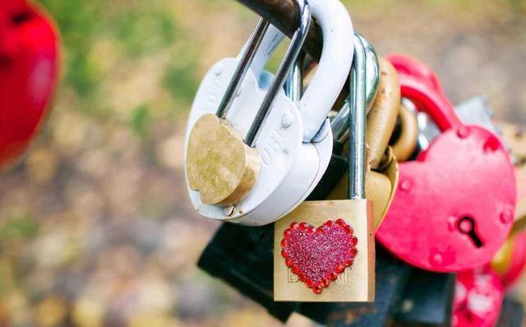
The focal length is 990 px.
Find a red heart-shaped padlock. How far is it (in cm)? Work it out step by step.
Location: (450, 193)
Opposite edges: (444, 96), (449, 270)
Span in the image = √((449 - 444)² + (270 - 96)²) = 174 px
True span ≈ 7.9 cm
Distance = focal length · true span / span in the image = 990 · 7.9 / 174 = 44.9 cm
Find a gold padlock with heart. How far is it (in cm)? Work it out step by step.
Location: (330, 227)
Opposite edges: (313, 299), (360, 40)
Span in the image = √((360 - 313)² + (299 - 40)²) = 263 px
True span ≈ 10.4 cm
Distance = focal length · true span / span in the image = 990 · 10.4 / 263 = 39.1 cm
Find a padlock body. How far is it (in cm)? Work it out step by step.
Location: (269, 147)
Opposite edges: (223, 60), (288, 211)
Span in the image = √((288 - 223)² + (211 - 60)²) = 164 px
True span ≈ 6.4 cm
Distance = focal length · true span / span in the image = 990 · 6.4 / 164 = 38.6 cm
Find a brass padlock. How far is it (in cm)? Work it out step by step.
Location: (378, 145)
Opposite edges: (375, 229), (388, 62)
Span in the image = √((388 - 375)² + (229 - 62)²) = 168 px
True span ≈ 7.4 cm
Distance = focal length · true span / span in the image = 990 · 7.4 / 168 = 43.6 cm
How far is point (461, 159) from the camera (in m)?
0.46
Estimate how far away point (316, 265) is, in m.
0.39
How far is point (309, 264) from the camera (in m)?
0.39
